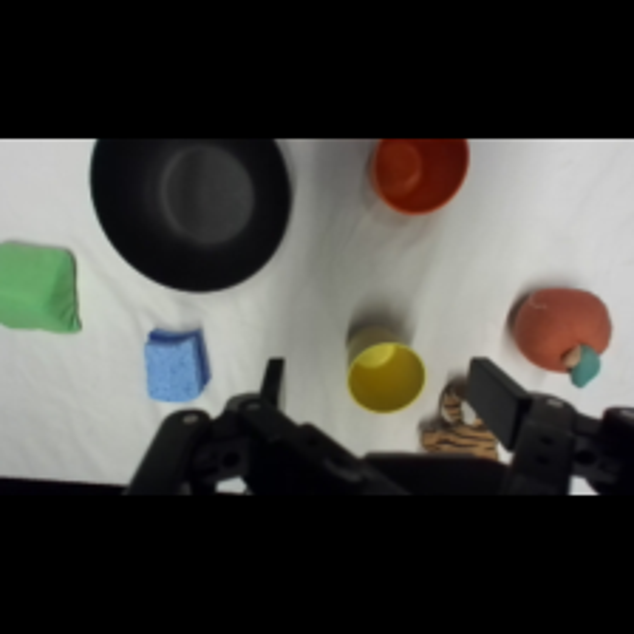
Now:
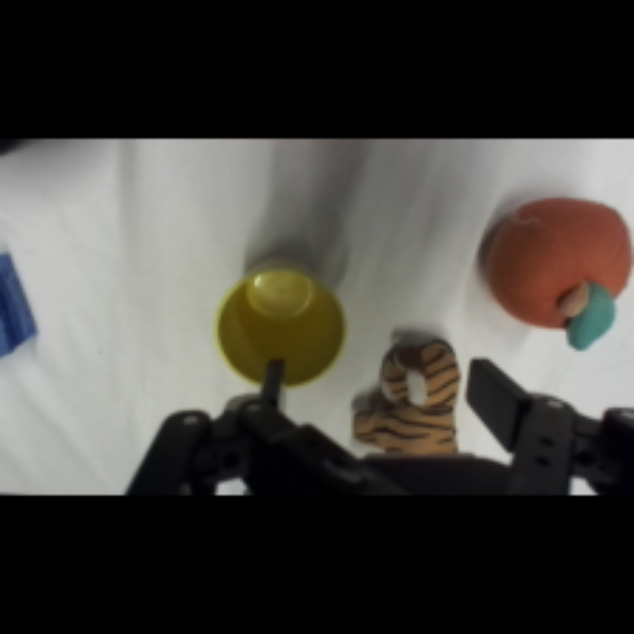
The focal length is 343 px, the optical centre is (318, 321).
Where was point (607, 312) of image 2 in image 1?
[594, 364]
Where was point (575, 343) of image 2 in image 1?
[576, 383]
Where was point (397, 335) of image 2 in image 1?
[451, 375]
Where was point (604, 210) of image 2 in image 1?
[589, 296]
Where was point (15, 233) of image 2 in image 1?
[210, 316]
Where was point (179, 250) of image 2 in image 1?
[308, 323]
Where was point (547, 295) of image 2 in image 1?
[555, 352]
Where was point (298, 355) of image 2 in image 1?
[389, 391]
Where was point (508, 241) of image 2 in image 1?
[527, 316]
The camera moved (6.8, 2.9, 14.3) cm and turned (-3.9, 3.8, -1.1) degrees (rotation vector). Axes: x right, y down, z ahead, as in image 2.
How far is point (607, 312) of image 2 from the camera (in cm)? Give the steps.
In image 1: (594, 364)
Lens distortion: small
With the camera's turn undone = (594, 364) rotated by (3.9, -3.8, 1.1) degrees = (556, 344)
Shift in x = 556 - 607 = -51 px
Pixels from centre = 556 - 318 = 238 px
Depth = (focal length · move right - pixels from centre · move ahead) / shift = (343 · 6.8 - 238 · 14.3) / (-51) = (2332.4 - 3403.4) / (-51) = -1071 / (-51) = 21.0 cm
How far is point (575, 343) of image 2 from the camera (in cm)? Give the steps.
In image 1: (576, 383)
Lens distortion: small
With the camera's turn undone = (576, 383) rotated by (3.9, -3.8, 1.1) degrees = (539, 361)
Shift in x = 539 - 575 = -36 px
Pixels from centre = 539 - 318 = 221 px
Depth = (focal length · move right - pixels from centre · move ahead) / shift = (343 · 6.8 - 221 · 14.3) / (-36) = (2332.4 - 3160.3) / (-36) = -827.9 / (-36) = 23.0 cm
